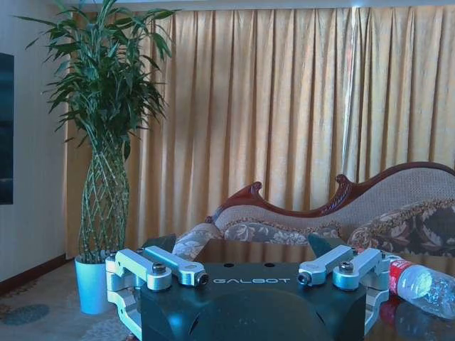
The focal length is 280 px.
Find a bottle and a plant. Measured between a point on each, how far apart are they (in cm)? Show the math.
Bottle: at (427, 288), depth ≈ 40.6 cm
Plant: at (112, 97), depth ≈ 177.2 cm
Gap in the image plane ≈ 121.8 cm
Depth gap = 177.2 - 40.6 = 136.6 cm
Total distance = sqrt(gap in the image plane^2 + depth gap^2) = sqrt(121.8^2 + 136.6^2) = 183.0 cm
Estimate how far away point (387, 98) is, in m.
2.344
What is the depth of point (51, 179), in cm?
243.9
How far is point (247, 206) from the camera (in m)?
1.881
